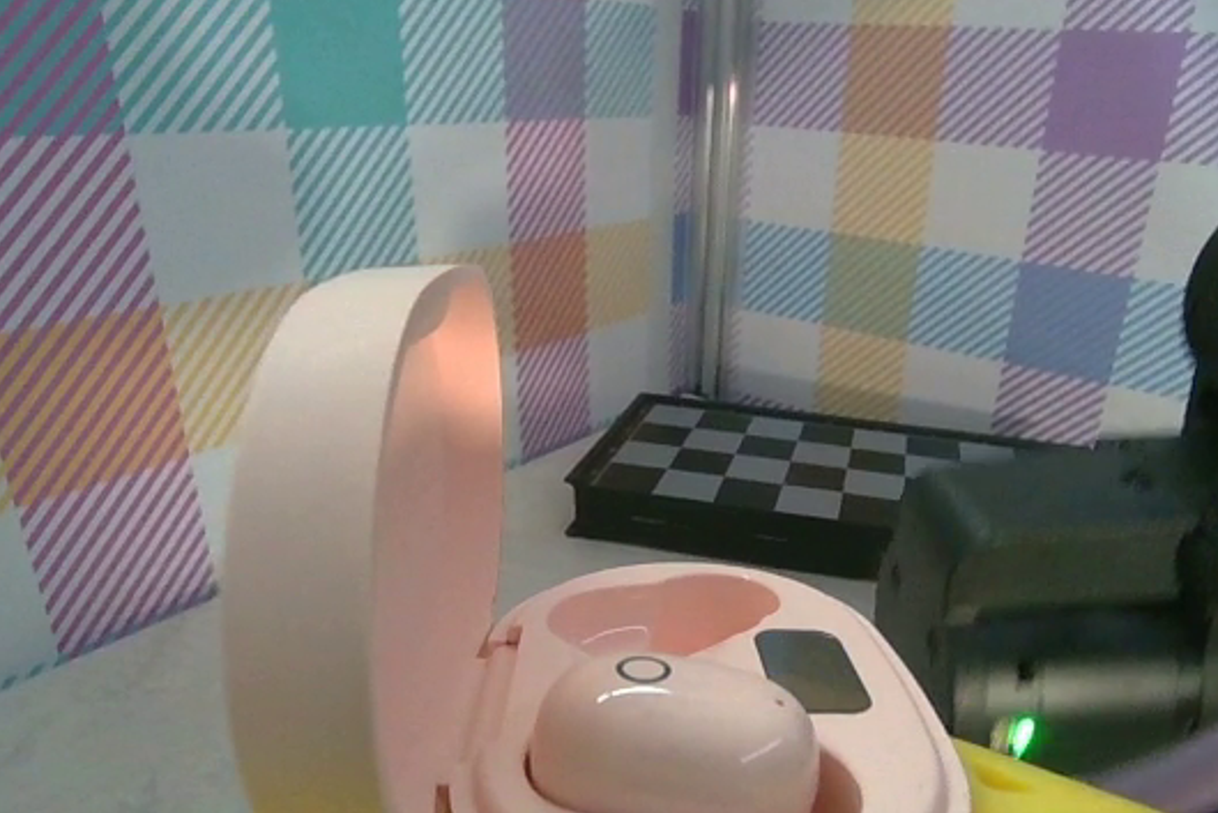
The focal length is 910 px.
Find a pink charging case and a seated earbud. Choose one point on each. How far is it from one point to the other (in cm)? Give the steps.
Pink charging case: at (408, 761), depth ≈ 6.1 cm
Seated earbud: at (684, 742), depth ≈ 6.0 cm
Offset across the image ≈ 1.9 cm
Depth offset = 6.1 - 6.0 = 0.1 cm
Straight-line distance = √(offset across the image² + depth offset²) = √(1.9² + 0.1²) = 1.9 cm
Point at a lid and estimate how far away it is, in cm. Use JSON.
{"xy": [369, 473], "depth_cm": 4.7}
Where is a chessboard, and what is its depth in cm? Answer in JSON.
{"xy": [701, 477], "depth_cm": 61.1}
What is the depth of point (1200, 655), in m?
0.179
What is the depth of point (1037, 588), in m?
0.177
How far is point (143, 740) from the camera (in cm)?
41.4
